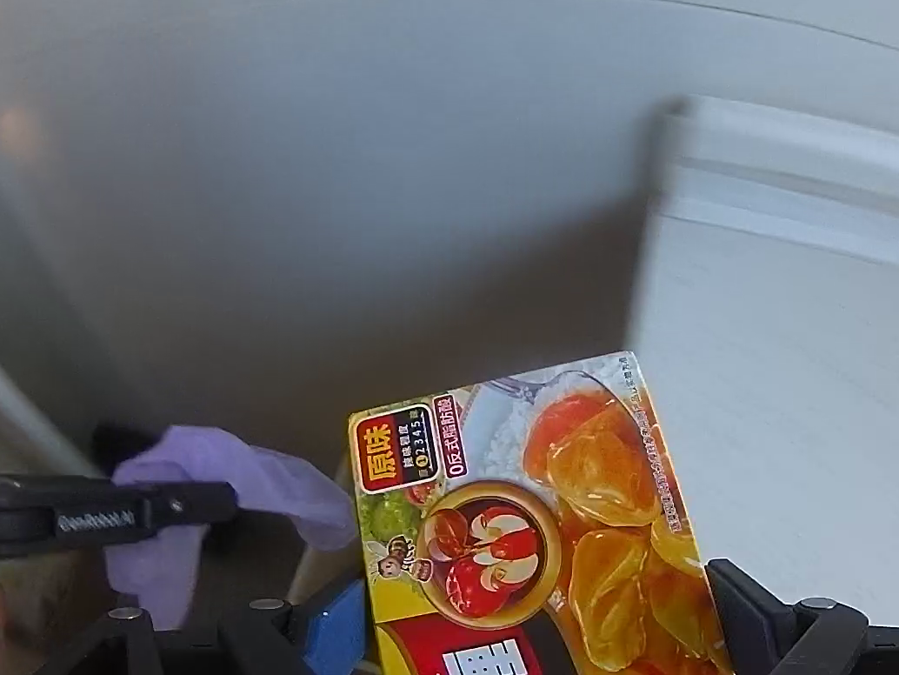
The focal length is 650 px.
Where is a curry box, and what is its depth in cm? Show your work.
Pixel: (540, 597)
Edges: (374, 620), (697, 549)
Size in the image = sqrt((697 - 374)^2 + (620 - 549)^2) = 331 px
Physical size ≈ 6.1 cm
Depth = focal length * physical size / size in the image = 650 * 6.1 / 331 = 12.0 cm
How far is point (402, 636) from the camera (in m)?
0.111
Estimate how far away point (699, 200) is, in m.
0.322
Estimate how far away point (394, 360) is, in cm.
53.7
